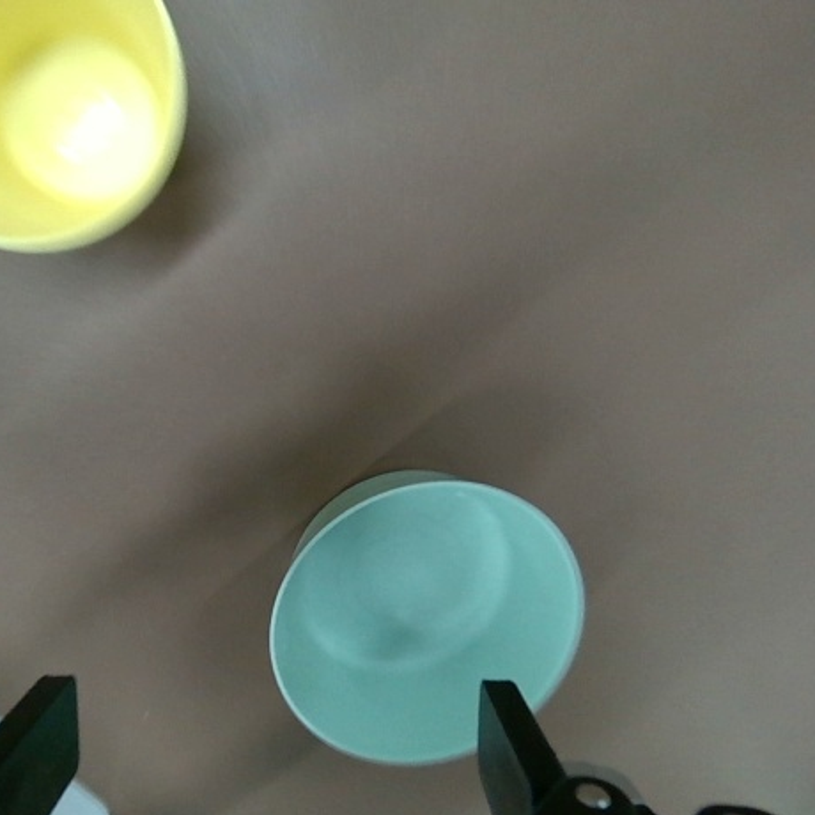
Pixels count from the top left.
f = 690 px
[INFO] gripper advance needed to reach the cup seen at column 0, row 116: 0.060 m.
[INFO] the bowl seen at column 426, row 612 depth value: 0.296 m.
[INFO] jaw alignment to the cup seen at column 0, row 116: Left by 0.090 m, up by 0.156 m.
[INFO] the bowl seen at column 426, row 612 horizontal side vs hand: Right.
